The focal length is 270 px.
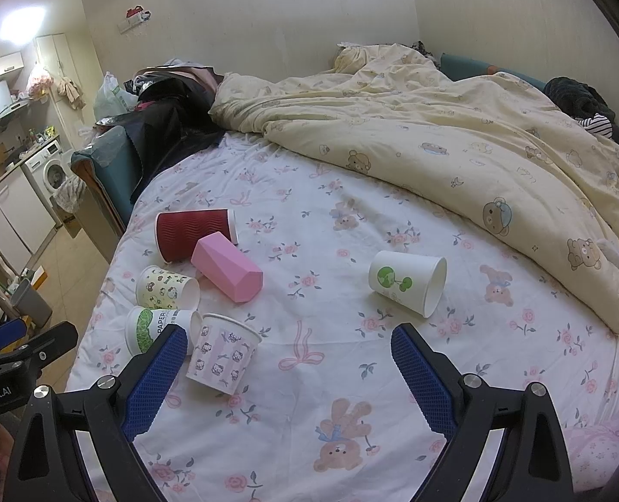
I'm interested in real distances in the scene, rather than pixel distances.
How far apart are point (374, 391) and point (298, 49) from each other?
1.626m

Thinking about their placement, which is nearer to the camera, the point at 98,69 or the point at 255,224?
the point at 255,224

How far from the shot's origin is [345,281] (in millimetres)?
345

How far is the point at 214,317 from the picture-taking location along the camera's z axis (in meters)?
0.248

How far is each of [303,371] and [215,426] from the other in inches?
4.44

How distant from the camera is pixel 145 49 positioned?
1.011 metres

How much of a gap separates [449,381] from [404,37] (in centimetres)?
180.8

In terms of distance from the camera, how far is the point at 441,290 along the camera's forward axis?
11.55 inches

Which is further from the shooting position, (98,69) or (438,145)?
(98,69)

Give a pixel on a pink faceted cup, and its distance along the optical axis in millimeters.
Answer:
(227, 273), 316 millimeters

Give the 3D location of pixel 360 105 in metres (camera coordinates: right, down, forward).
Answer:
(0.158, -0.427, 0.690)

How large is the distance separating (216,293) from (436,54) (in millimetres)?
1692

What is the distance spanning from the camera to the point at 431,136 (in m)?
0.468

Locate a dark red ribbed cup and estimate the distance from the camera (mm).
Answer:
[196,233], 377 mm

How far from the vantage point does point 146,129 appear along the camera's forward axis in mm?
596

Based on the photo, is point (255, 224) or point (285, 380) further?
point (255, 224)

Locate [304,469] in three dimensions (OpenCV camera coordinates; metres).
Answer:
(0.001, 0.197, 0.180)

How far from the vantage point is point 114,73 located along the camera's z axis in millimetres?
1034

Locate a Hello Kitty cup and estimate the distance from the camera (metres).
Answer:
(224,352), 0.230 metres

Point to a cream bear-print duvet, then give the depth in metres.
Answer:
[451, 139], 0.458 metres

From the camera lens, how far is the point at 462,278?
12.00 inches

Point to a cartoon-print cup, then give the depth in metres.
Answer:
[166, 292], 0.294 metres
